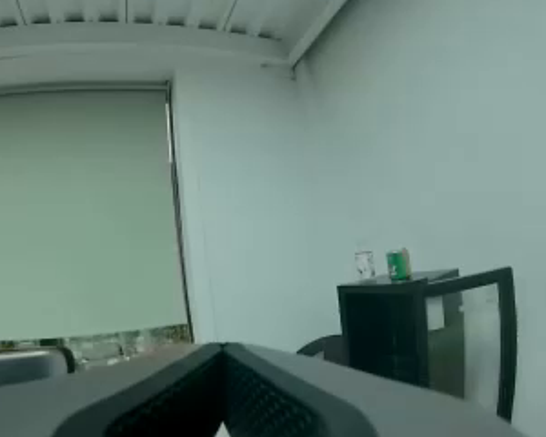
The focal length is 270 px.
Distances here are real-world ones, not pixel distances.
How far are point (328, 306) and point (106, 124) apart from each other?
6.609 ft

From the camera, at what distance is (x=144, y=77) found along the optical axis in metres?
1.762

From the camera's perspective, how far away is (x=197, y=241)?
5.202 feet

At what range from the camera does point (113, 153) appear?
5.353 feet

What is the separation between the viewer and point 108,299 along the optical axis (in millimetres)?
1474

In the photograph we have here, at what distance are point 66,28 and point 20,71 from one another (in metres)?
0.452

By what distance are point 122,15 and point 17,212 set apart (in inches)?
59.36

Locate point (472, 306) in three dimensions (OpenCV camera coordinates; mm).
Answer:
(682, 294, 841)

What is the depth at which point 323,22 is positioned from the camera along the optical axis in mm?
1752

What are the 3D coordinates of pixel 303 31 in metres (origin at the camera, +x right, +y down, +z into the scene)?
(0.266, -1.402, 1.871)

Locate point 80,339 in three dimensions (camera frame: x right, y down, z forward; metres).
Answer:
(-1.145, 0.758, 1.357)

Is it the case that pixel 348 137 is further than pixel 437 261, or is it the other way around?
pixel 348 137

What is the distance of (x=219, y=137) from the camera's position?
5.871ft

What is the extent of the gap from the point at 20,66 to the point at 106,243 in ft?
4.594

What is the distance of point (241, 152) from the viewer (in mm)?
1841

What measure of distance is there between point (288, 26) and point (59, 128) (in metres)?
1.896

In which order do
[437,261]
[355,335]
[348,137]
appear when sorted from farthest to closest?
[348,137] > [437,261] > [355,335]

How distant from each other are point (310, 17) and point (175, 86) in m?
1.101

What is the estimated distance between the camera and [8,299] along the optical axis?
1.181 metres

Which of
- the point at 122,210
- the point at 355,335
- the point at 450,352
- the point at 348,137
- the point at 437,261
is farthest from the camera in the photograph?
the point at 348,137

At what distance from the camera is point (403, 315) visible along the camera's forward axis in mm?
1208

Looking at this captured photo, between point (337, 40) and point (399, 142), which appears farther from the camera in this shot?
point (337, 40)

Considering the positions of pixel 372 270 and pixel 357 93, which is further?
pixel 357 93
